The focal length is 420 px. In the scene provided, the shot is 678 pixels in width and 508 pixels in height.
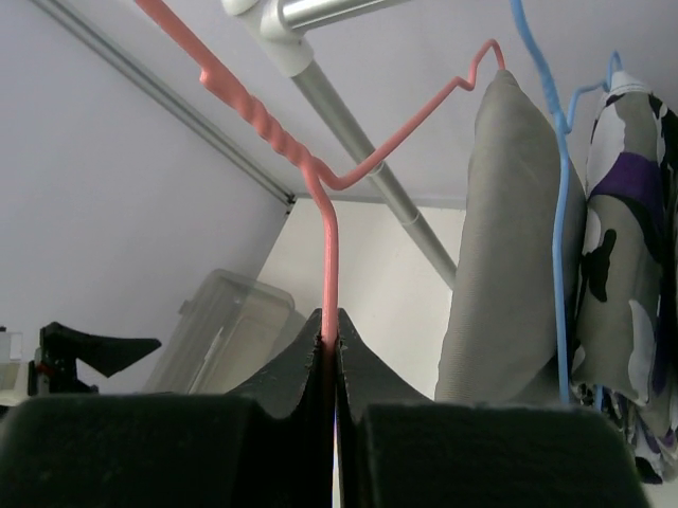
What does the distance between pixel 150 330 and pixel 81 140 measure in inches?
15.31

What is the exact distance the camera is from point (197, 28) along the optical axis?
1.917 ft

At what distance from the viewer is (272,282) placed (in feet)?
2.980

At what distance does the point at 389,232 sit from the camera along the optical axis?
0.774 metres

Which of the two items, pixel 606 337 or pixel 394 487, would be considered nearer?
pixel 394 487

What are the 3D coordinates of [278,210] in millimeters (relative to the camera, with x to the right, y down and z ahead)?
(-153, -120, 1045)

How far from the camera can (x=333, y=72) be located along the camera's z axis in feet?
1.836

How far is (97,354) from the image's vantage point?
491mm

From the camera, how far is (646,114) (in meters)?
0.323

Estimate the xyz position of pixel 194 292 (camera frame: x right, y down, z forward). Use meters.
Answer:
(-0.319, 0.077, 0.915)

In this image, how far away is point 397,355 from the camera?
644mm

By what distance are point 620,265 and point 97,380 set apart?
845 mm

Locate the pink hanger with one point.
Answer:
(329, 255)

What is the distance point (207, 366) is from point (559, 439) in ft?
3.115

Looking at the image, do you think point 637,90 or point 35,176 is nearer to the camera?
point 637,90

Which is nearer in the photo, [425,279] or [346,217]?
[425,279]

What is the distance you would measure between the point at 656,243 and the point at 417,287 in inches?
16.03

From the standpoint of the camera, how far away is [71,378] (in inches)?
17.81
